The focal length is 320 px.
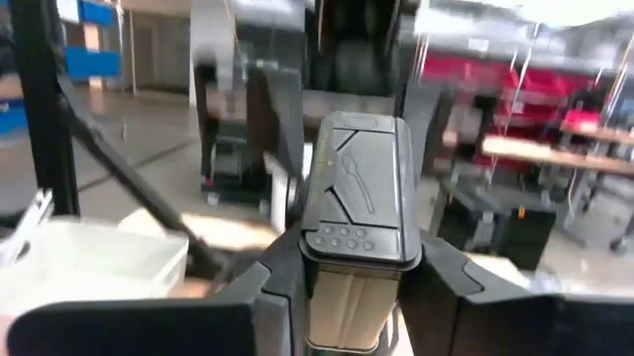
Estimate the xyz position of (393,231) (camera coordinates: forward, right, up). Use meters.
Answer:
(0.084, 0.020, -0.014)

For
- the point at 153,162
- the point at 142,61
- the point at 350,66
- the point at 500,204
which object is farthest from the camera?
the point at 142,61

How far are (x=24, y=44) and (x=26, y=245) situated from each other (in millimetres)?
239

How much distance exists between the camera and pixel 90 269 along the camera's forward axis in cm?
43.2

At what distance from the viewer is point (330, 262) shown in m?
0.081

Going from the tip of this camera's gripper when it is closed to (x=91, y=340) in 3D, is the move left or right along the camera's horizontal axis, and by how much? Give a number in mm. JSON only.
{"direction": "left", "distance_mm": 37}

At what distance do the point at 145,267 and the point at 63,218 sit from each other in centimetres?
13.8

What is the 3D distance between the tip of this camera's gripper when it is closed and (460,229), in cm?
216.5

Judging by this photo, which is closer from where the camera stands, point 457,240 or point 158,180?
point 457,240

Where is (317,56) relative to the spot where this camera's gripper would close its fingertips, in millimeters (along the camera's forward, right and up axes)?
(89, -11, 95)

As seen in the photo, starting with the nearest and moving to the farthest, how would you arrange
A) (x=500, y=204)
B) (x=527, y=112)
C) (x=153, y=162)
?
(x=500, y=204) < (x=153, y=162) < (x=527, y=112)

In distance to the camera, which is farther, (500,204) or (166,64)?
(166,64)

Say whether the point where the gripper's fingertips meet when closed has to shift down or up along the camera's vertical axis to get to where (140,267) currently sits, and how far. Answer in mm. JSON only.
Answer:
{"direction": "down", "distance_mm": 99}

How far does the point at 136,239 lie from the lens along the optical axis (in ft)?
1.356

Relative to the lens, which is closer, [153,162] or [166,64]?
[153,162]

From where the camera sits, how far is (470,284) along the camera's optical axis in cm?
6.4

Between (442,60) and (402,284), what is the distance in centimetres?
447.2

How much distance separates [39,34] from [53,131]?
11.2 centimetres

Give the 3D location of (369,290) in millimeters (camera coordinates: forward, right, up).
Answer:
(88, 14, -31)

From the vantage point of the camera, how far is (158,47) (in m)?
4.734

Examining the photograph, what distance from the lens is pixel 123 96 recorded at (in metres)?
5.200

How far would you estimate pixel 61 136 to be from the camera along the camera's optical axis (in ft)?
1.329

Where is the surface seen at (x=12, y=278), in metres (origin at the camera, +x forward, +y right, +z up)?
(0.367, -0.353, -0.114)

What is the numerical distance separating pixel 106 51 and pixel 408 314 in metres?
4.935

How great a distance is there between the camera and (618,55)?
3796mm

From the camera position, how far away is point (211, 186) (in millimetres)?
2686

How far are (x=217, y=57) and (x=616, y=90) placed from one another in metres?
4.834
